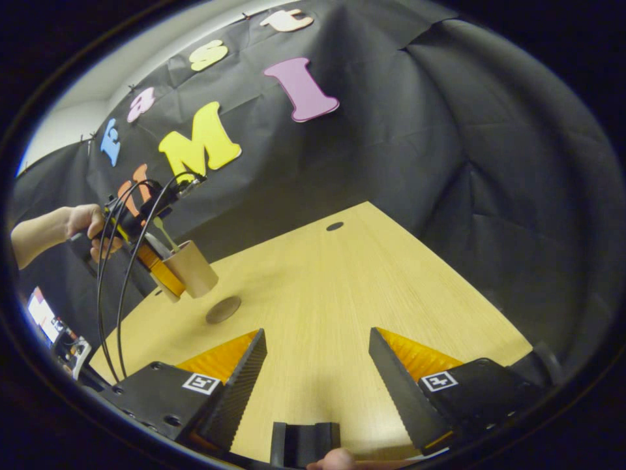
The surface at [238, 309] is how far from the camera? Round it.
Approximately 37cm.

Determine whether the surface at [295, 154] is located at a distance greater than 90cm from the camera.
No.

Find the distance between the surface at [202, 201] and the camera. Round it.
Approximately 74cm.

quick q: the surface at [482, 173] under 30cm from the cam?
No.

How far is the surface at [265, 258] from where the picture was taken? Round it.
Approximately 59cm.

